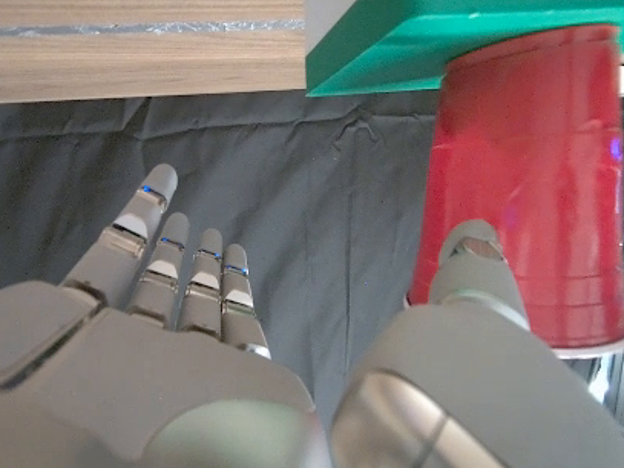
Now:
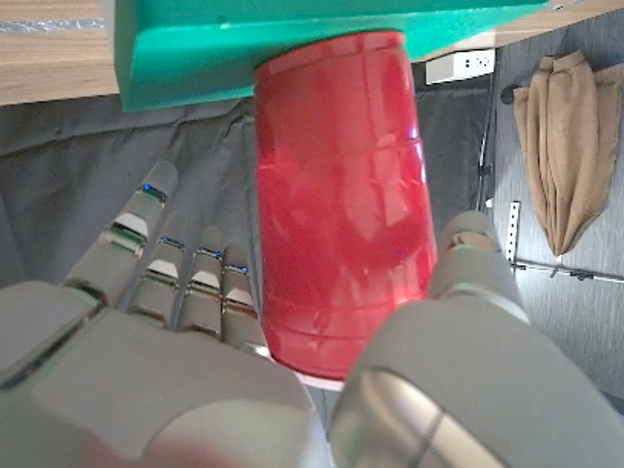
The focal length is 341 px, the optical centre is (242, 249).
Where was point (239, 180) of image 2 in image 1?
[347, 183]
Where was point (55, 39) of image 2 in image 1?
[228, 38]
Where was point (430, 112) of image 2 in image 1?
hidden
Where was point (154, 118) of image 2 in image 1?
[276, 117]
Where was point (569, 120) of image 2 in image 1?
out of view
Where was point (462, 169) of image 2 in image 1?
hidden
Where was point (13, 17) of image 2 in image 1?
[207, 18]
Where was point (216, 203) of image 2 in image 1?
[322, 202]
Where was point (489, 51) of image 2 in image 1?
out of view
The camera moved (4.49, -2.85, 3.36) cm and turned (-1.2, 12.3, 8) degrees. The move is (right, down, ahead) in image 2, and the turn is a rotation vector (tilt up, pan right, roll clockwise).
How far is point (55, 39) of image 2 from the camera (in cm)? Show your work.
Same point in image 1: (228, 38)
Lens distortion: small, but non-square pixels can throw off triangulation
Depth ~ 28.6 cm
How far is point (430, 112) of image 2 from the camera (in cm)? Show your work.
Same point in image 1: hidden, so can't triangulate
Depth ~ 86.2 cm
